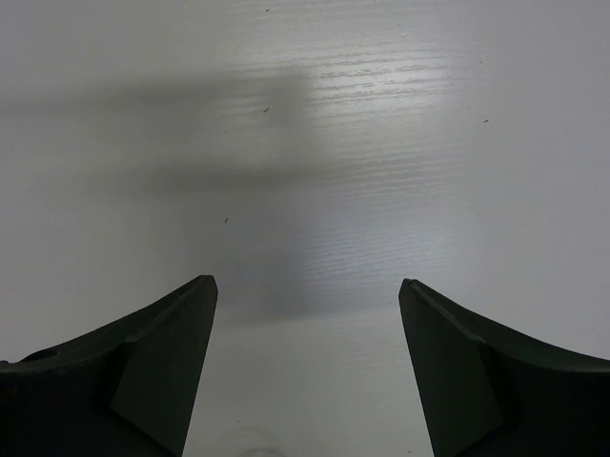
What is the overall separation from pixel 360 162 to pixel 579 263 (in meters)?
0.164

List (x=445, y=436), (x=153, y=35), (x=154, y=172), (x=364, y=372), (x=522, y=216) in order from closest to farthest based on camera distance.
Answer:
(x=445, y=436), (x=153, y=35), (x=154, y=172), (x=522, y=216), (x=364, y=372)

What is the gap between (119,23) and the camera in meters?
0.185

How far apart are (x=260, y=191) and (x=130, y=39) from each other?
0.101m

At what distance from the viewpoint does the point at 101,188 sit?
21.1 cm

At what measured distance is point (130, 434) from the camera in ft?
0.263

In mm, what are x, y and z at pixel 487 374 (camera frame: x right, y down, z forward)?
(36, 29, 75)

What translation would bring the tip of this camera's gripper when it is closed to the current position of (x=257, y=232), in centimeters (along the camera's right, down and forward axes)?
(-3.0, -2.2, 7.6)

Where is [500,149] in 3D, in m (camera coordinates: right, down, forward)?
(0.110, -0.049, 0.218)

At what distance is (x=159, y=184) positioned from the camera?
21.2 centimetres

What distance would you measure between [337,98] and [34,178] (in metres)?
0.174

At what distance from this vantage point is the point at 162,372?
97 millimetres

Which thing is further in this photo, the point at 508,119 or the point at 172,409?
the point at 508,119

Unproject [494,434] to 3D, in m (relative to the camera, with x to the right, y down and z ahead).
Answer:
(0.036, 0.040, 0.073)

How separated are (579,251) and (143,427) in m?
0.267

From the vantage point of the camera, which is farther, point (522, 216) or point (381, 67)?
point (522, 216)

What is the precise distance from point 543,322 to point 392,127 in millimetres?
176

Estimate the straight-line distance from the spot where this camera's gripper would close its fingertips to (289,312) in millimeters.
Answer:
101

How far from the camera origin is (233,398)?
26.4 centimetres

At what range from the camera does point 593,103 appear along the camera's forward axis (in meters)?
0.212

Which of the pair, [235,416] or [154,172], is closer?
[154,172]

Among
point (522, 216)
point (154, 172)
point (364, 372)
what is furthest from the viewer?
point (364, 372)

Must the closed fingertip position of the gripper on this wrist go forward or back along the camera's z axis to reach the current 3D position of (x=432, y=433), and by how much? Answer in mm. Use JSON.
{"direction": "back", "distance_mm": 38}

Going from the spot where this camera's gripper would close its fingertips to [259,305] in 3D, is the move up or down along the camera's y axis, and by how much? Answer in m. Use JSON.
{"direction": "down", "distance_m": 0.025}

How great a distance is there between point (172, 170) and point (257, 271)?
0.078 meters

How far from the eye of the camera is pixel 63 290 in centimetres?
23.0

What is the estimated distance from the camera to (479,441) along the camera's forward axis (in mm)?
79
